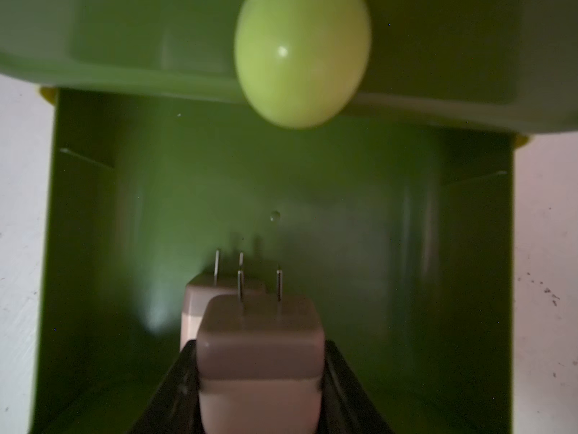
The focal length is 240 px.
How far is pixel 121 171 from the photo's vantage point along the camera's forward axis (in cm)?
12.7

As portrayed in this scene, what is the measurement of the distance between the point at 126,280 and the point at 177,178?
0.06 meters

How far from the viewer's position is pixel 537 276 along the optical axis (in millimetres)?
170

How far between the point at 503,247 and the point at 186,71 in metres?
0.14

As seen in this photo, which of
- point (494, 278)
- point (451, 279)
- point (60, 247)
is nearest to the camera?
point (60, 247)

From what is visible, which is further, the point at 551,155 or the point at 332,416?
the point at 551,155

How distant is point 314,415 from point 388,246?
10.1cm

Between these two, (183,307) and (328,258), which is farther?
(328,258)

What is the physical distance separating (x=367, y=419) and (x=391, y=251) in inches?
4.00

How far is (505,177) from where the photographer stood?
0.381 feet

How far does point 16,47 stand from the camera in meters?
0.06

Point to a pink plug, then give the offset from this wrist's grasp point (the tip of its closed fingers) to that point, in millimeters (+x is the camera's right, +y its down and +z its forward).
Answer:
[259,327], offset (-1, -19, -20)

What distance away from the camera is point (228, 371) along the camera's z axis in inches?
2.77

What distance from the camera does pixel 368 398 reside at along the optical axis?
0.234 feet

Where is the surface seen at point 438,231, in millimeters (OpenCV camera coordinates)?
(85, 8, 150)

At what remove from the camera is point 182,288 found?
0.446 ft

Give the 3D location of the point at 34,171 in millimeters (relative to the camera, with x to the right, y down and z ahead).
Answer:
(-160, -27, 137)

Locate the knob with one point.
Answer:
[301, 59]

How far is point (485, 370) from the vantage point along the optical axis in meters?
0.12
